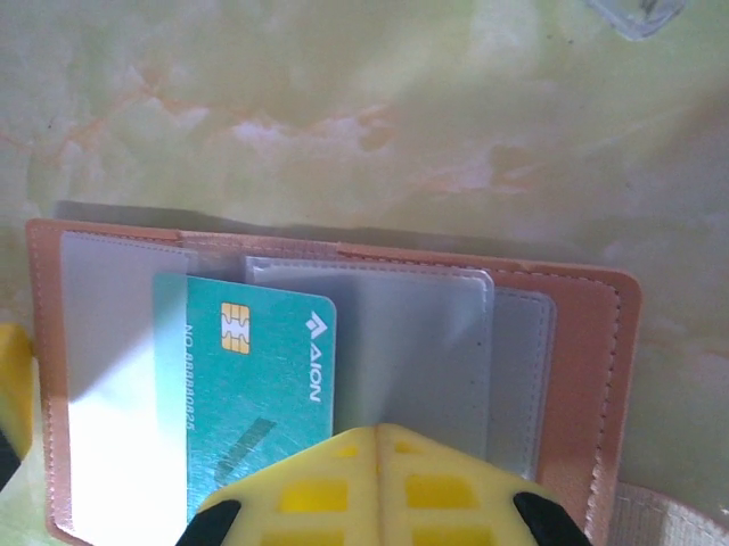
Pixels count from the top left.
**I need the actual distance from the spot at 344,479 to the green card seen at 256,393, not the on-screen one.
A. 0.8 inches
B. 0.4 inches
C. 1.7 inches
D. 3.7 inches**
C. 1.7 inches

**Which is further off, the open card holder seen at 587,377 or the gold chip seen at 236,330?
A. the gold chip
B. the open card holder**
A. the gold chip

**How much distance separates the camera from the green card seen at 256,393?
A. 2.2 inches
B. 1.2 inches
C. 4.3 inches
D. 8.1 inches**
C. 4.3 inches

